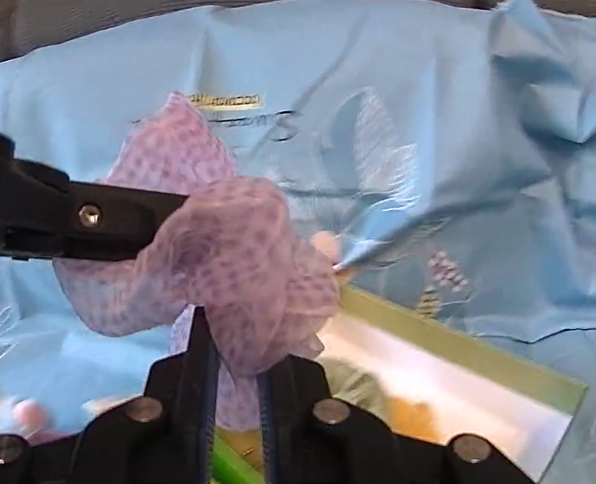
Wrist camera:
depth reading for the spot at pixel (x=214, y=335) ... 11.2cm
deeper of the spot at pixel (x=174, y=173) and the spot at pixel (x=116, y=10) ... the spot at pixel (x=116, y=10)
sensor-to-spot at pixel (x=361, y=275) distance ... 43.8cm
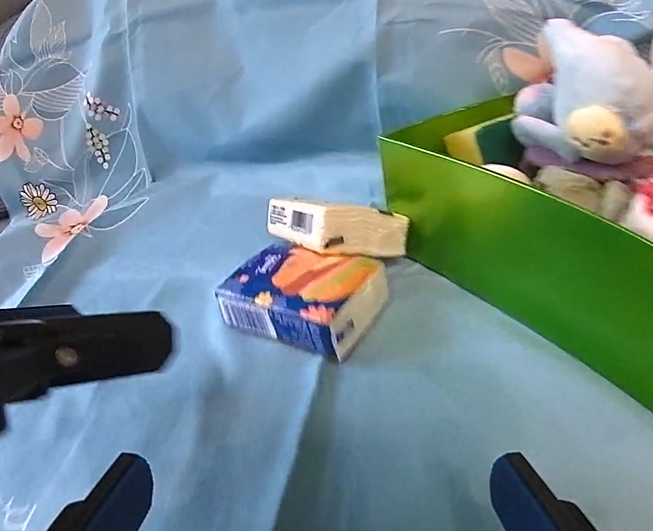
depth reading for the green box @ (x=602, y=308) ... 14.4cm
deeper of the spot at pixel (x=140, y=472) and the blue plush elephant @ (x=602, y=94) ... the blue plush elephant @ (x=602, y=94)
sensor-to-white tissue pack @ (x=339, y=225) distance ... 20.5cm
